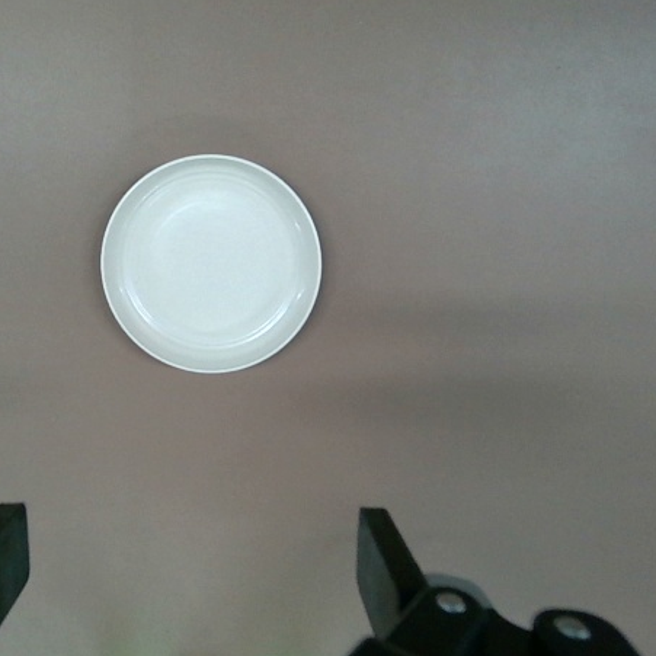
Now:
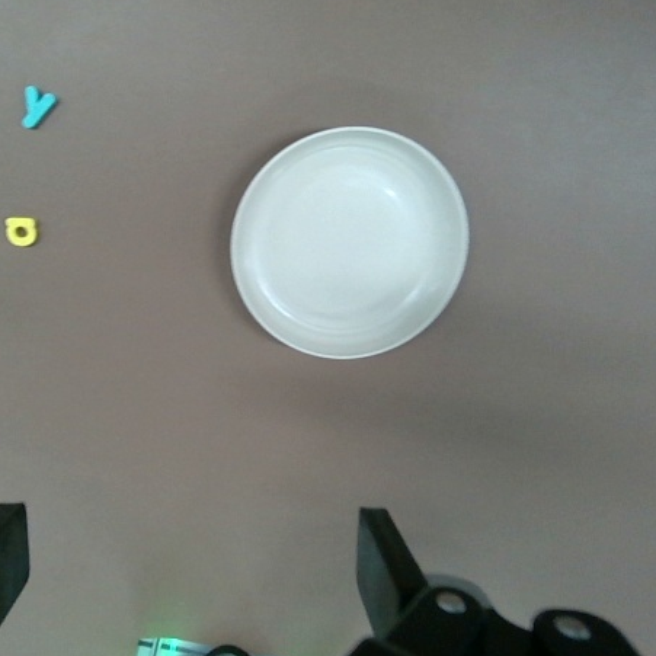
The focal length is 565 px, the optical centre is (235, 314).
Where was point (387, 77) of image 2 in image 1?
[216, 107]
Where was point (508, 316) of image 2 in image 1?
[382, 304]
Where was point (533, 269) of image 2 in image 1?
[394, 257]
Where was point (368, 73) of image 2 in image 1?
[198, 106]
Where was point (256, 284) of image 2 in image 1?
[137, 315]
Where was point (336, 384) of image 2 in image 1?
[237, 397]
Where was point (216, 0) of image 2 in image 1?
[46, 68]
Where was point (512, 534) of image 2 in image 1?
[442, 514]
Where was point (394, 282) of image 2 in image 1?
[267, 292]
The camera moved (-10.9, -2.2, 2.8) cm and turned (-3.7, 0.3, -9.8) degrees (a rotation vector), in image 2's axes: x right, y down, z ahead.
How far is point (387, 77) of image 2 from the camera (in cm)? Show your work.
In image 1: (216, 107)
Lens distortion: small
Corrected for the turn = (216, 107) rotated by (3.7, -0.3, 9.8) degrees = (252, 64)
Parallax in x = 252 - 387 = -135 px
Pixels from centre = 252 - 235 = 17 px
Depth = (focal length × move right - pixels from centre × move ahead) / parallax = (565 × (-10.9) - 17 × 2.8) / (-135) = (-6158.5 - 47.6) / (-135) = -6206.1 / (-135) = 46.0 cm
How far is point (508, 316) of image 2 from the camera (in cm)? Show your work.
In image 1: (382, 304)
Lens distortion: small
Corrected for the turn = (382, 304) rotated by (3.7, -0.3, 9.8) degrees = (382, 293)
Parallax in x = 382 - 508 = -126 px
Pixels from centre = 382 - 235 = 147 px
Depth = (focal length × move right - pixels from centre × move ahead) / parallax = (565 × (-10.9) - 147 × 2.8) / (-126) = (-6158.5 - 411.6) / (-126) = -6570.1 / (-126) = 52.1 cm
